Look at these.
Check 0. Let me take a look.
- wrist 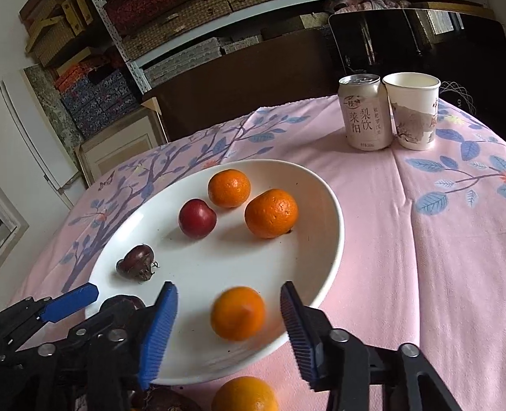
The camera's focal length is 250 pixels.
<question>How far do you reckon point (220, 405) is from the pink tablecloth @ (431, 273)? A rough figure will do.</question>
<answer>It's about 0.17 m.</answer>
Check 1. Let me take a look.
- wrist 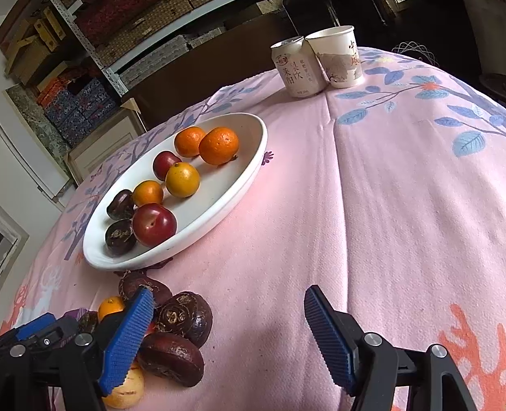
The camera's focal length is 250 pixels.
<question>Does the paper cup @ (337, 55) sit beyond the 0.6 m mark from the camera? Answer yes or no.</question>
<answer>No.</answer>
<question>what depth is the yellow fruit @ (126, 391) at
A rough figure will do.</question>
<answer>Close to 0.11 m.</answer>
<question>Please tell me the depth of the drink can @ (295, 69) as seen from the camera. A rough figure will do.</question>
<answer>Roughly 0.32 m from the viewpoint.</answer>
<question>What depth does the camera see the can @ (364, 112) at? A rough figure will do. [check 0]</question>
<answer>Approximately 0.26 m.</answer>
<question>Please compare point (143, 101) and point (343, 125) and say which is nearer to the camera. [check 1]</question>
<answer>Looks like point (343, 125).</answer>
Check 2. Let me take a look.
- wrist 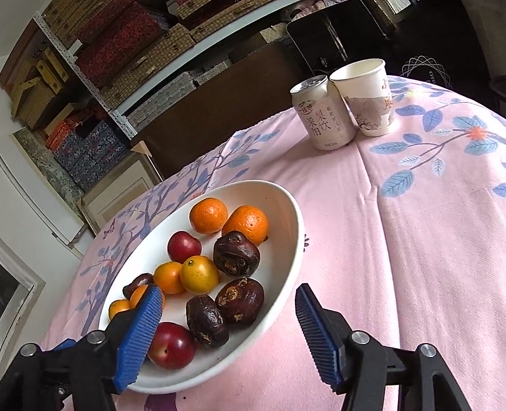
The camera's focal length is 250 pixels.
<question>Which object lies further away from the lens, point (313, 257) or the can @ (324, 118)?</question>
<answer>That would be the can @ (324, 118).</answer>
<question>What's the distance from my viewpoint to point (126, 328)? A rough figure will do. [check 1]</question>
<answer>0.08 m from the camera.</answer>
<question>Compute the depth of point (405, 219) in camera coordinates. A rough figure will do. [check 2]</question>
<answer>Point (405, 219) sits about 0.17 m away.</answer>
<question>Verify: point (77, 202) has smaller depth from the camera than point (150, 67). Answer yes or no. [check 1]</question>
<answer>Yes.</answer>
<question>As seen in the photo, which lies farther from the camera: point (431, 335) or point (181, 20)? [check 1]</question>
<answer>Point (181, 20), it's more distant.</answer>
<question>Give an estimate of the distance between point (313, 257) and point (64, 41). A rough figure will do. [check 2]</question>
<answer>Around 1.49 m, point to point.</answer>
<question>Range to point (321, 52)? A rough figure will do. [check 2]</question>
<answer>Maybe 0.84 m.</answer>
